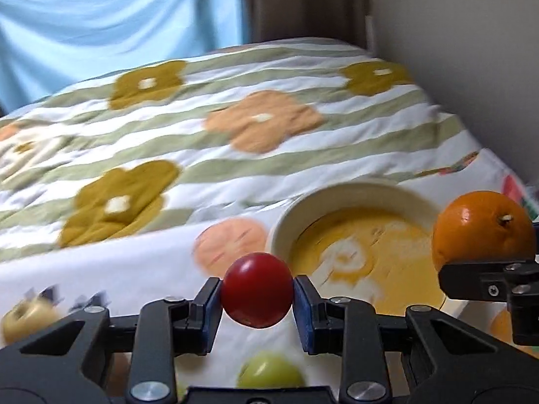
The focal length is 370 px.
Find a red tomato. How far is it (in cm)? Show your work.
Location: (258, 284)
Opposite edges: (256, 252), (256, 328)
Size in pixels = 328 − 252 = 76 px
Actual size ≈ 3.0 cm
Distance from the camera = focal length × actual size / size in pixels = 370 × 3.0 / 76 = 14.6 cm
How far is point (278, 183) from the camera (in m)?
0.739
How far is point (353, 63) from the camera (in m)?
1.133
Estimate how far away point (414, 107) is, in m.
0.847
